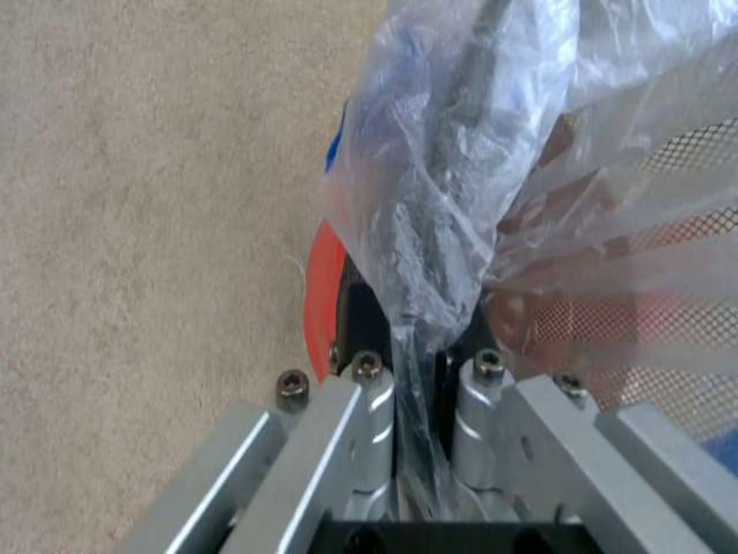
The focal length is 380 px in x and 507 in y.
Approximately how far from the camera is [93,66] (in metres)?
0.36

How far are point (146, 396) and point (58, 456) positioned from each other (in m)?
0.09

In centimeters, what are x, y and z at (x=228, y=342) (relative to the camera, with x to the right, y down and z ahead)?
(-14.6, 5.0, 38.8)

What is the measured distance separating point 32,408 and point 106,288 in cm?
10.2

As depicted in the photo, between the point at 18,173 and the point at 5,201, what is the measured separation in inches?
0.86

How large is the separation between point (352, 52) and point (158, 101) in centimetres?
20.7

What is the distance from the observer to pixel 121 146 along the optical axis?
0.37 metres

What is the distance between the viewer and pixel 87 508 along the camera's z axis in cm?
35.5

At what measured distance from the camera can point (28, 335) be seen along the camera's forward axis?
0.35m

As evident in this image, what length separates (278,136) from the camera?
0.40 metres

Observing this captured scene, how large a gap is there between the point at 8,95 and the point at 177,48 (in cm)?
15.1

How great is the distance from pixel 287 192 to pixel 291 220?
0.89 inches

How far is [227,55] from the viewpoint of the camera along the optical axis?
15.39 inches

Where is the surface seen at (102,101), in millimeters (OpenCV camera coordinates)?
(-261, -129, 363)

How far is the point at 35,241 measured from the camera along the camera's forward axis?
1.143 ft

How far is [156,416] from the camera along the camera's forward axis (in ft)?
1.22

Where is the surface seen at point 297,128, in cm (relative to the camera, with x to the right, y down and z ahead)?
(-7.8, -12.1, 40.7)

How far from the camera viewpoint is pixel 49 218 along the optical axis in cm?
35.1
